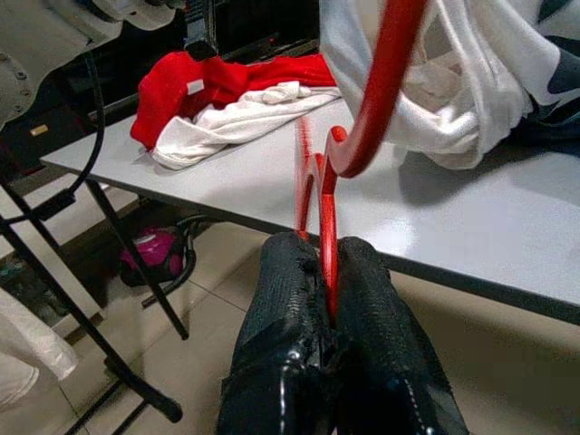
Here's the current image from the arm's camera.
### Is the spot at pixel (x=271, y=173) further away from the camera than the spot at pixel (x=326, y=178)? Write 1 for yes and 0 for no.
1

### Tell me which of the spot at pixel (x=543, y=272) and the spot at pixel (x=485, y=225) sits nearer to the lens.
The spot at pixel (x=543, y=272)

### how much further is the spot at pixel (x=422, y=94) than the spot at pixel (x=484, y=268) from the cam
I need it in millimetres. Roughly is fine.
51 mm

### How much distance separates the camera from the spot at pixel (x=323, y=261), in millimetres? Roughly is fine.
77 mm

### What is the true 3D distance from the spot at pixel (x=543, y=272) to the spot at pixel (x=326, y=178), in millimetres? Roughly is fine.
193 mm

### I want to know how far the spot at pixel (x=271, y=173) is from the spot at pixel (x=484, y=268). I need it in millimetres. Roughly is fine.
268 mm

